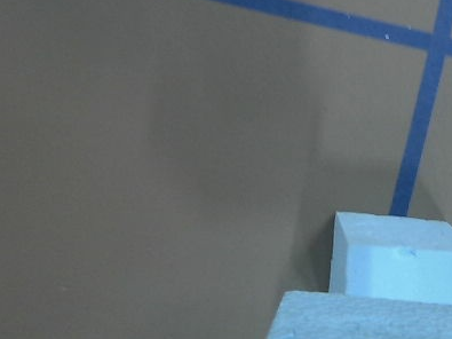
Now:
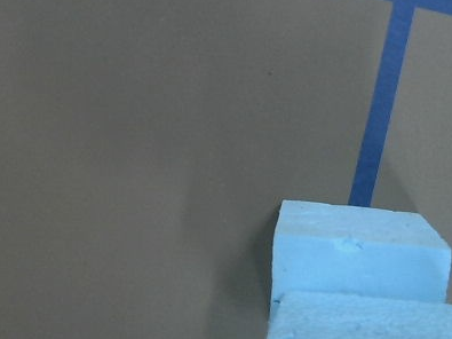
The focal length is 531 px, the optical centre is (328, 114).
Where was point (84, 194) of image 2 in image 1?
[174, 208]
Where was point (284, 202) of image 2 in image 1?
[337, 213]
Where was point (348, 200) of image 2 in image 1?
[389, 211]
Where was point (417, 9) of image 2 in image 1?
[447, 57]
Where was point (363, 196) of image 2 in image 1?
[401, 207]
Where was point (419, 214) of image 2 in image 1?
[447, 223]
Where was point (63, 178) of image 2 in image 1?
[157, 195]
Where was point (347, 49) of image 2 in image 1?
[389, 90]
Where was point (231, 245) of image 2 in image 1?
[294, 249]
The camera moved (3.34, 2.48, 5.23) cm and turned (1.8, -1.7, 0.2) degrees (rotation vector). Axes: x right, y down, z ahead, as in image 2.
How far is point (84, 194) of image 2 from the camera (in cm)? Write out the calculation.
In image 1: (174, 208)
Lens distortion: small
Corrected for the turn = (174, 208) rotated by (-1.8, 1.7, -0.2) degrees = (190, 225)
Shift in x = 190 − 84 = 106 px
Pixels from centre = 190 − 328 = -138 px
Depth = (focal length × move right − pixels from centre × move ahead) ÷ shift = (531 × 3.34 − (-138) × 5.23) ÷ 106 = (1773.54 − (-721.74)) ÷ 106 = 2495.28 ÷ 106 = 23.5 cm
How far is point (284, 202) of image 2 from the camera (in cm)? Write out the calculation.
In image 1: (337, 213)
Lens distortion: small
Corrected for the turn = (337, 213) rotated by (-1.8, 1.7, -0.2) degrees = (353, 230)
Shift in x = 353 − 284 = 69 px
Pixels from centre = 353 − 328 = 25 px
Depth = (focal length × move right − pixels from centre × move ahead) ÷ shift = (531 × 3.34 − 25 × 5.23) ÷ 69 = (1773.54 − 130.75) ÷ 69 = 1642.79 ÷ 69 = 23.8 cm
